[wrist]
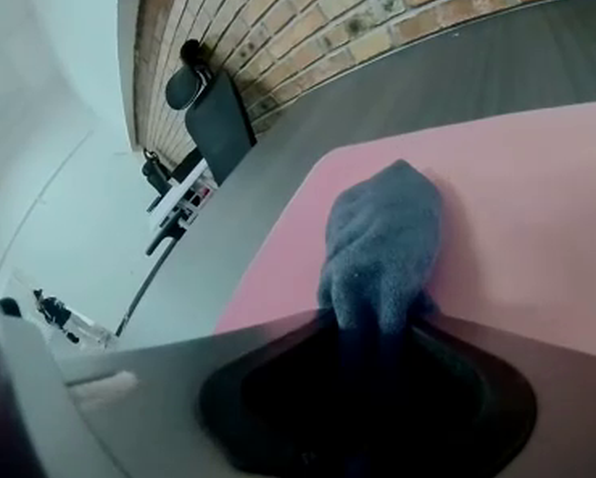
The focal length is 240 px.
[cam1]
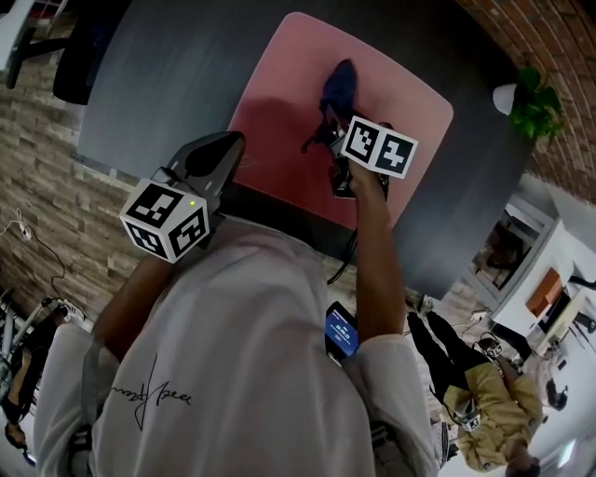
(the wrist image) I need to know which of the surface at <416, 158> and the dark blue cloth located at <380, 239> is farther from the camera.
the surface at <416, 158>
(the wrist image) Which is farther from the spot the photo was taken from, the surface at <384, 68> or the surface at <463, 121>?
the surface at <384, 68>
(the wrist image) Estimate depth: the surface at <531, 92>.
11.2 cm
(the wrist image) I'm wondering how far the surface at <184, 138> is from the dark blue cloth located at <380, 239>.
205.2 cm
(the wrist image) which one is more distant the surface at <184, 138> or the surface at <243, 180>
the surface at <184, 138>
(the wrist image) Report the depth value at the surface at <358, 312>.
9.8 cm
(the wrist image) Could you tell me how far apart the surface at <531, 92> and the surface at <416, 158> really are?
11.6 cm
